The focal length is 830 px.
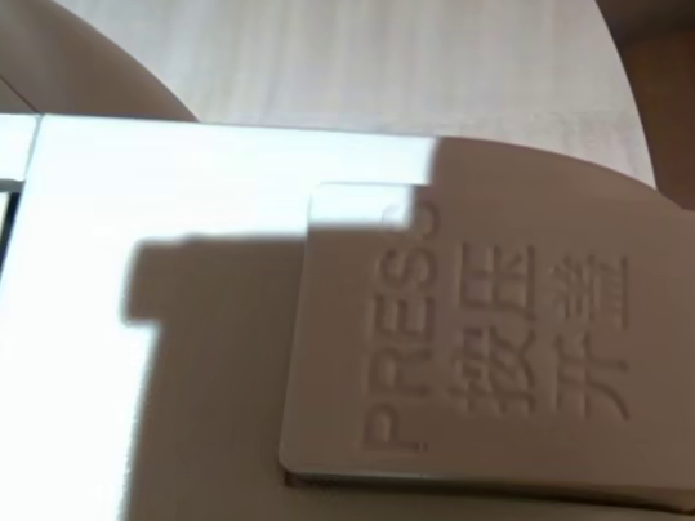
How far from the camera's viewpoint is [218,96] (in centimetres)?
26.5

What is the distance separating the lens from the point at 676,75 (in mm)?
587

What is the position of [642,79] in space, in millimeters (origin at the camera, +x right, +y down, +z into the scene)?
(221, -137, 595)

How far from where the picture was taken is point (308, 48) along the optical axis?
0.267 meters

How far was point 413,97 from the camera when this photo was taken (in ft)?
0.837

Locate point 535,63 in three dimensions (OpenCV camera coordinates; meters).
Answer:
(0.059, -0.062, 0.253)

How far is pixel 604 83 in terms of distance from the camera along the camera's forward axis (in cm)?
24.6

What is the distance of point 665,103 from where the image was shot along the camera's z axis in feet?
1.901

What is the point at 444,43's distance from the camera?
261mm

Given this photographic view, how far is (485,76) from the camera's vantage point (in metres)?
0.254
